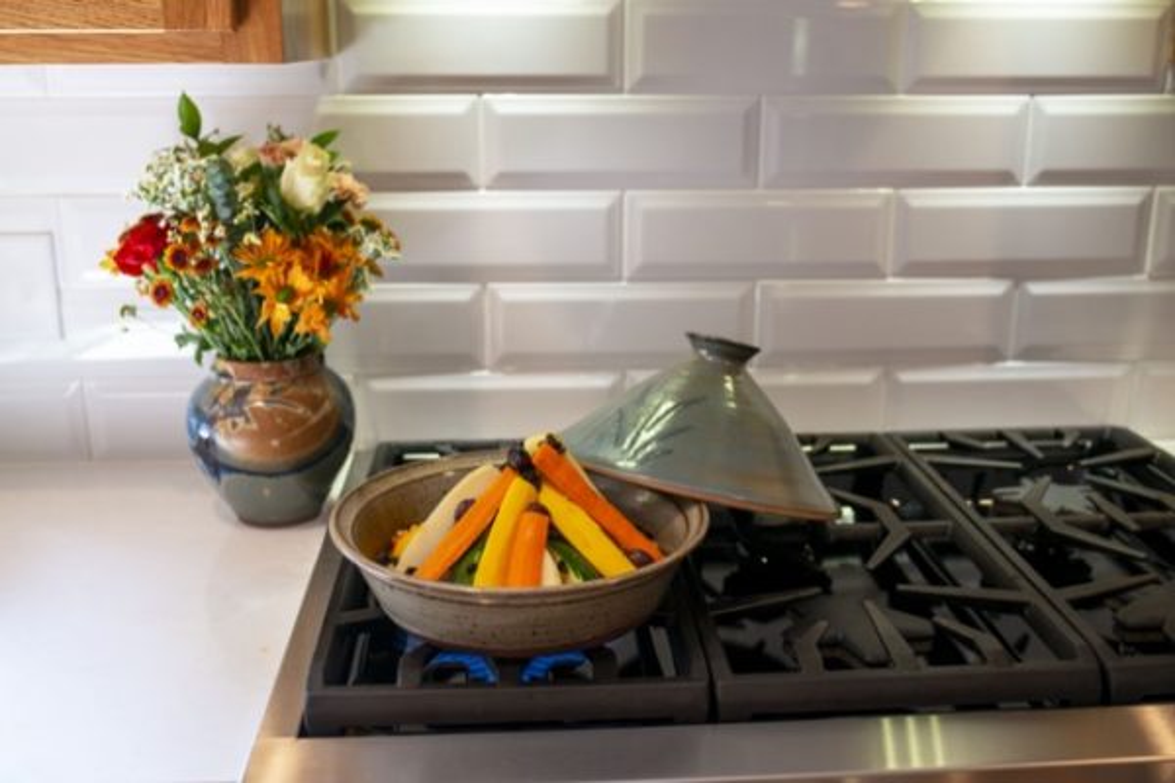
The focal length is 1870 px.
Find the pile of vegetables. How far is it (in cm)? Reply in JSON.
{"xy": [523, 527], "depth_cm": 148.1}
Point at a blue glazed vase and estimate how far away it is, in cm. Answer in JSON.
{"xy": [271, 435], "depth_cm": 170.2}
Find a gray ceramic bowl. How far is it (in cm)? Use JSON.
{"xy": [506, 605], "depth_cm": 141.0}
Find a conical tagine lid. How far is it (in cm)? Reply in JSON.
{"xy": [704, 437], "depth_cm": 158.5}
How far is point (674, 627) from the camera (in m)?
1.506
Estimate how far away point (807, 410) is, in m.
1.980
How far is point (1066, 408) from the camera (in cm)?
200.3
